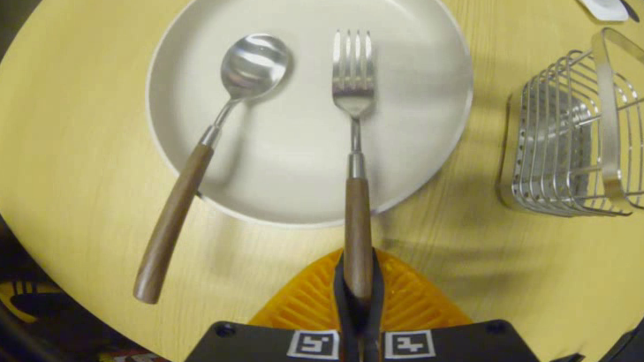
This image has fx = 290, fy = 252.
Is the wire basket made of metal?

Yes, the basket looks like it is made of metal wire.

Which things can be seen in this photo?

A spoon, a fork, a plate, a wire basket and a gripper can be seen on or above a table.

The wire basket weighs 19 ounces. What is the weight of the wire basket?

The wire basket weighs 19 ounces.

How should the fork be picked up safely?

Hold it by its handle and keep the pointed tines away from people.

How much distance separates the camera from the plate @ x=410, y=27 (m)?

Roughly 0.18 m

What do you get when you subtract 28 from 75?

Forty-seven

